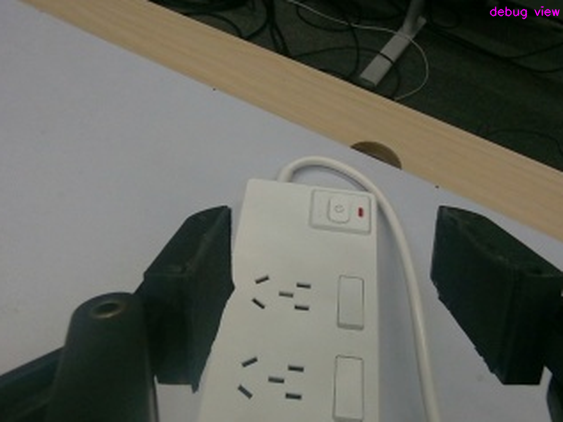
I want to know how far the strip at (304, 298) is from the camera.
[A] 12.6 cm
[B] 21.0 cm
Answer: B
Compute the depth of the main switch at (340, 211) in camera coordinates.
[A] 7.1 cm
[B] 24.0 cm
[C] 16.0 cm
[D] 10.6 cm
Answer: B
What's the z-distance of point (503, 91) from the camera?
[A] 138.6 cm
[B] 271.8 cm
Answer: A
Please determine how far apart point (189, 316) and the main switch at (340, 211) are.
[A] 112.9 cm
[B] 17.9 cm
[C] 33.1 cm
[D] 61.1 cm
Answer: B
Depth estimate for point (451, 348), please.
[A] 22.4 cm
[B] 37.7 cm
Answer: A
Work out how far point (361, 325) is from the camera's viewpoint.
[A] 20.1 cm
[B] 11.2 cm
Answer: A
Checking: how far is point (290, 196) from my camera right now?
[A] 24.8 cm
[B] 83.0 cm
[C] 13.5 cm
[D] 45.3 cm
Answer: A
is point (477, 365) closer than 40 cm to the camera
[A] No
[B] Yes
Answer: B
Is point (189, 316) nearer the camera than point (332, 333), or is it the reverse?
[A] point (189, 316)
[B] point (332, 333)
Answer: A
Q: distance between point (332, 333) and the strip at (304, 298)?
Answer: 2.4 cm
